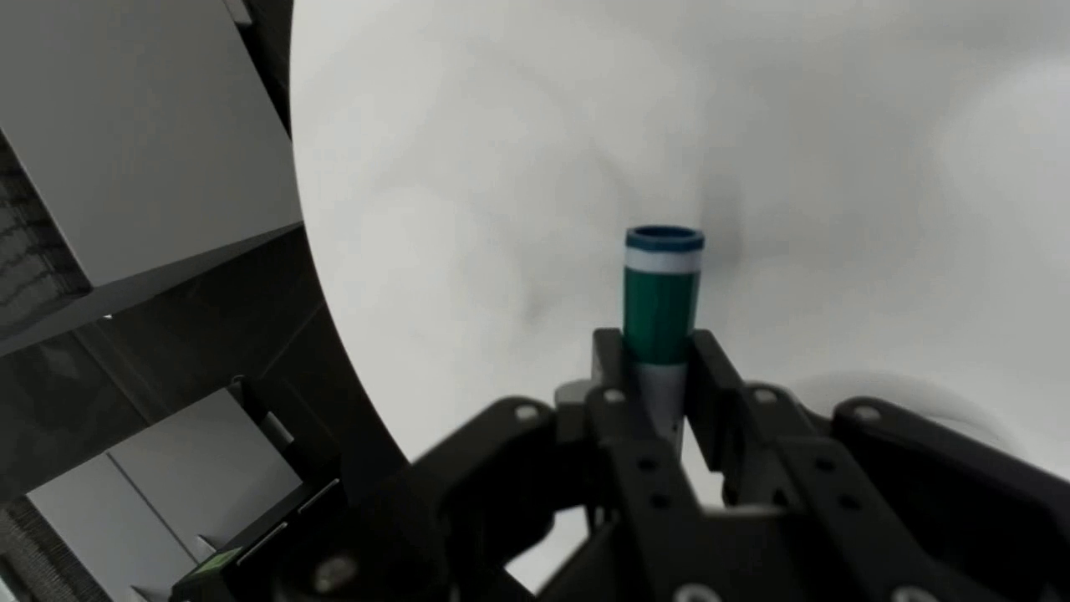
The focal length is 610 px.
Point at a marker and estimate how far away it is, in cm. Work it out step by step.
Pixel: (663, 247)
Edges: (624, 333), (689, 340)
Size in the image = sqrt((689 - 624)^2 + (340 - 333)^2) = 65 px
Actual size: about 1.6 cm
Depth = focal length * actual size / size in the image = 610 * 1.6 / 65 = 15.0 cm
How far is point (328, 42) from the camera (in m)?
0.331
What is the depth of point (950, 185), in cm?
24.2
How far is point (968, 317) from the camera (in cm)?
25.6
